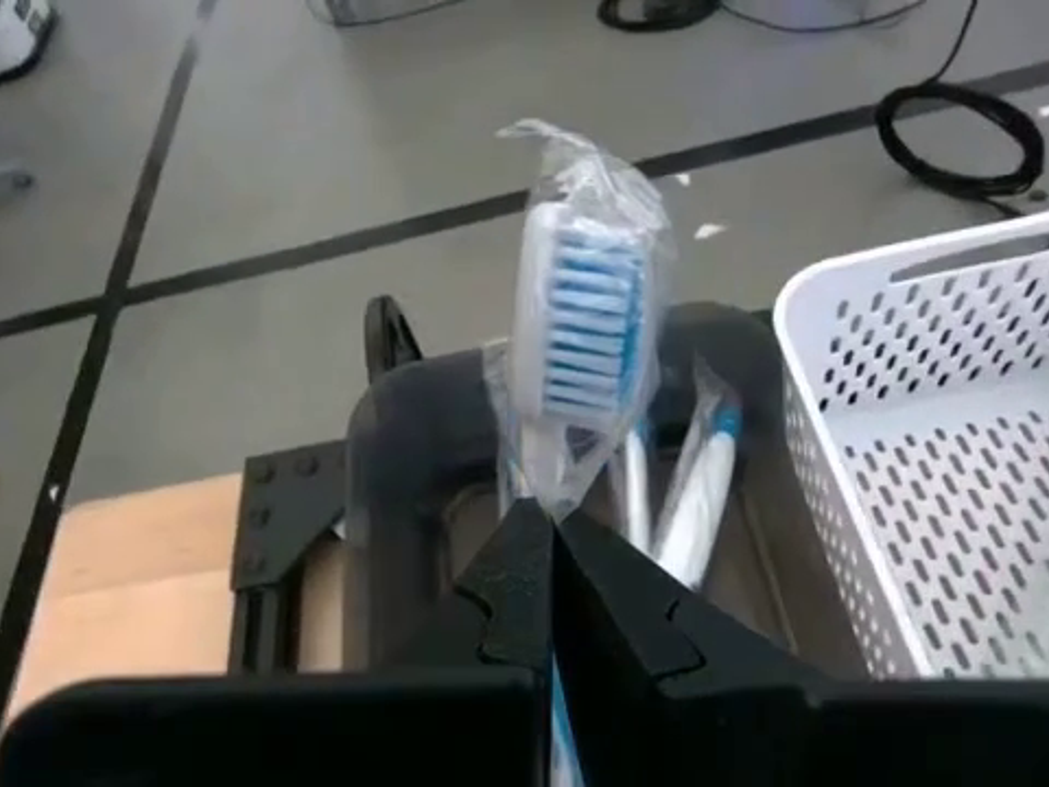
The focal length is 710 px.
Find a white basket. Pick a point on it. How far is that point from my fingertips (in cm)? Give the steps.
Where the fingertips would meet: at (543, 524), depth ~ 11.0 cm
White basket: at (949, 353), depth ~ 25.1 cm
Ahead = object depth - fingertip depth = 25.1 - 11.0 = 14.1 cm
Right of the fingertips ~ 15.8 cm
Down from the fingertips ~ -3.6 cm
Straight-line distance = sqrt(ahead**2 + right**2 + down**2) = sqrt(14.1**2 + 15.8**2 + (-3.6)**2) = 21.5 cm
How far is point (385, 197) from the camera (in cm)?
175.4
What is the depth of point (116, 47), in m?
2.645
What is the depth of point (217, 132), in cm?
212.5
